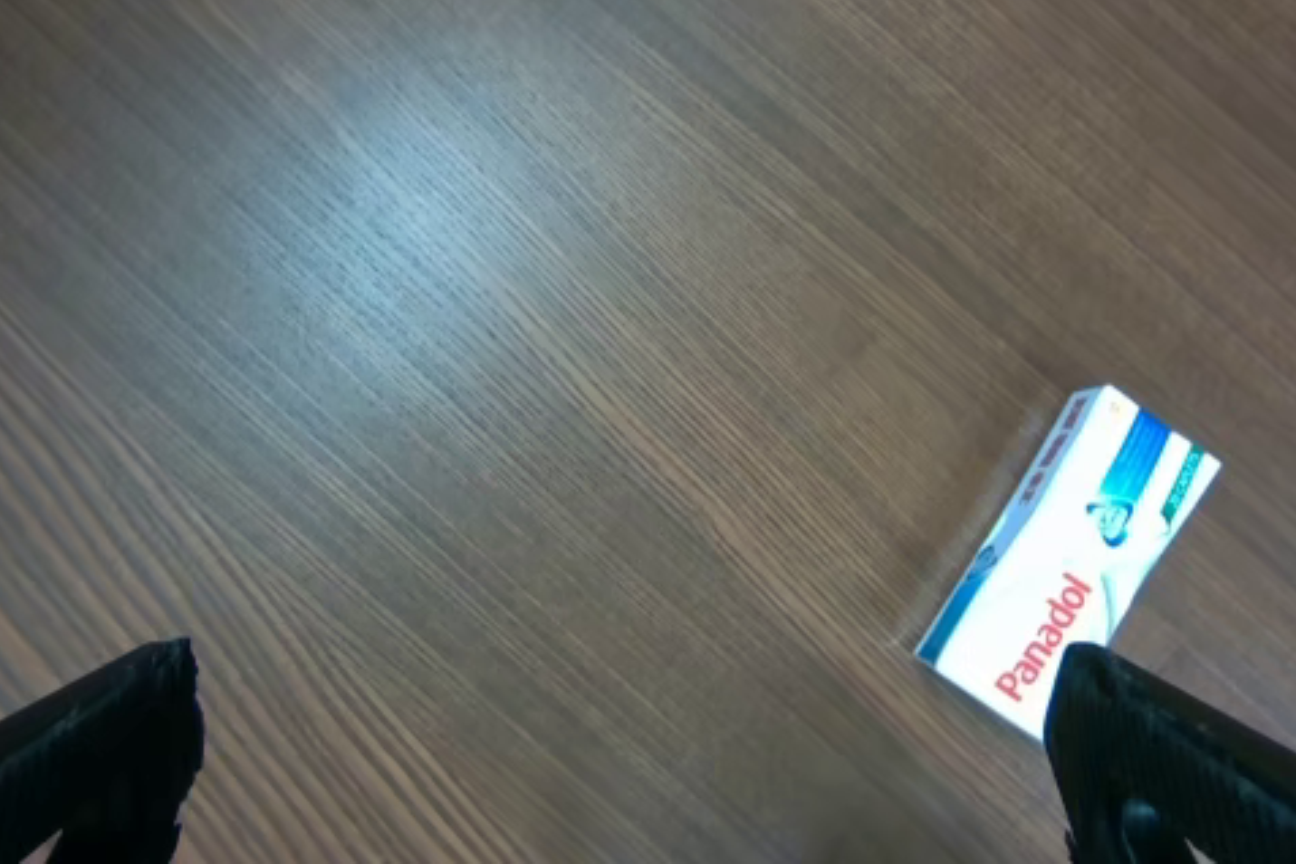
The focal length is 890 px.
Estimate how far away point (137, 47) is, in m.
0.333
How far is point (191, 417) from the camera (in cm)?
31.4
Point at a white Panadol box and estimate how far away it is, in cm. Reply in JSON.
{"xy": [1112, 482], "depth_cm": 30.9}
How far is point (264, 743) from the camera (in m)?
0.301
